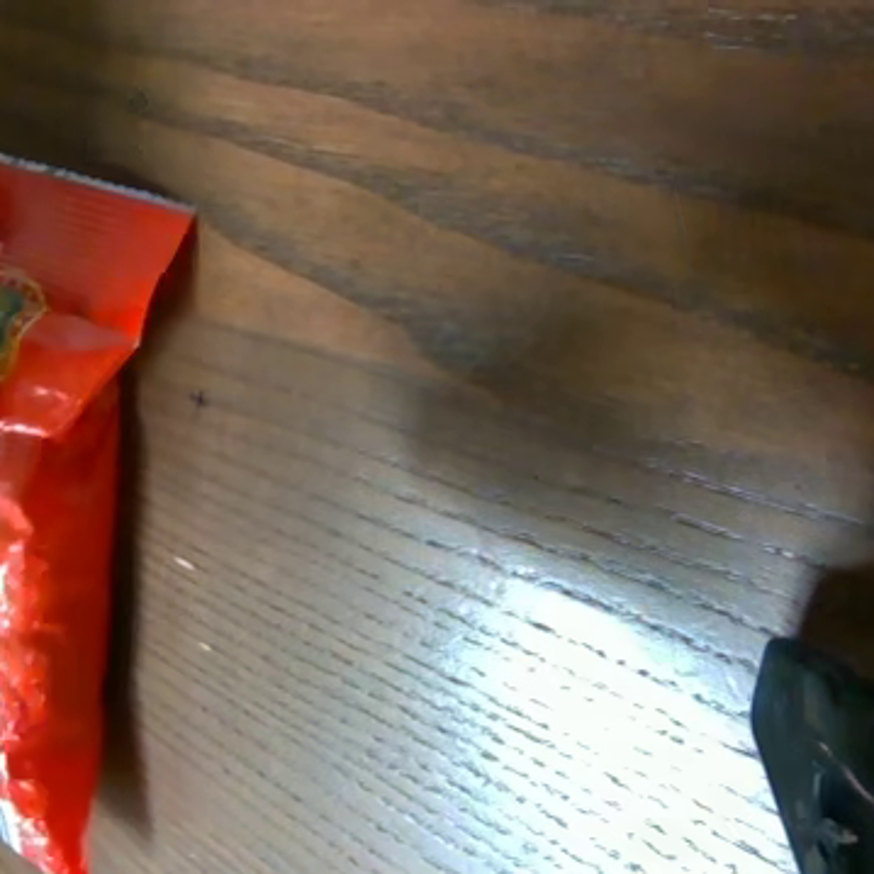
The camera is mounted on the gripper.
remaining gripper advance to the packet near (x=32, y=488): 6 centimeters
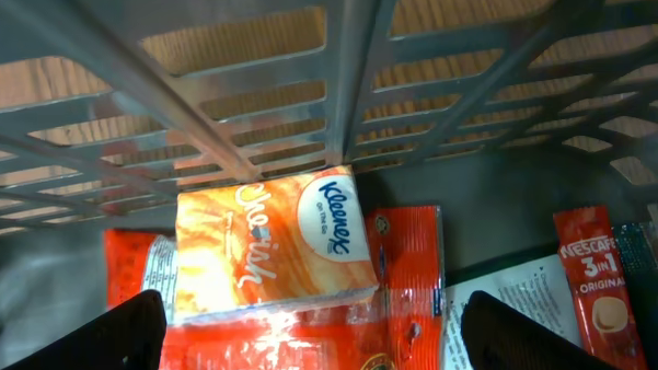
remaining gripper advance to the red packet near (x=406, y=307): 5 centimeters
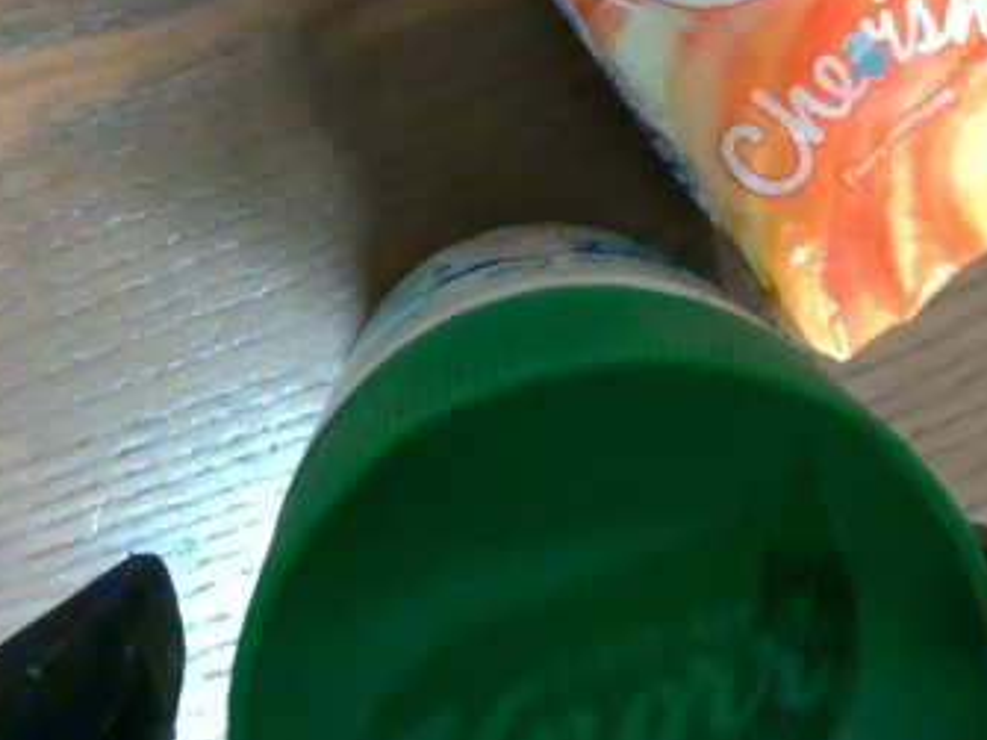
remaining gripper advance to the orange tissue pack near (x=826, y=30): 6 centimeters
